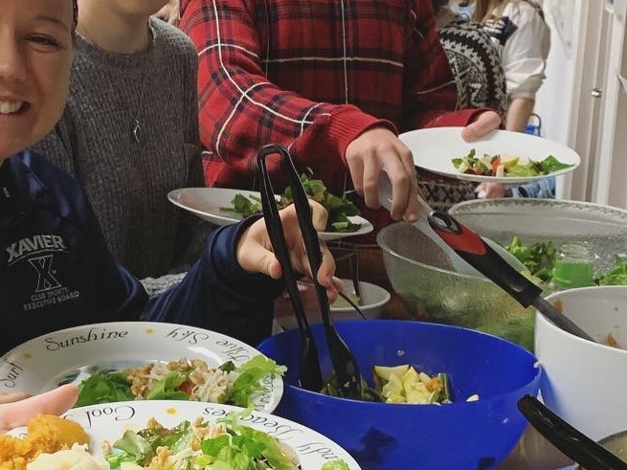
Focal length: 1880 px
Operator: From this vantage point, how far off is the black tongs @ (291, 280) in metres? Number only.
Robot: 1.67
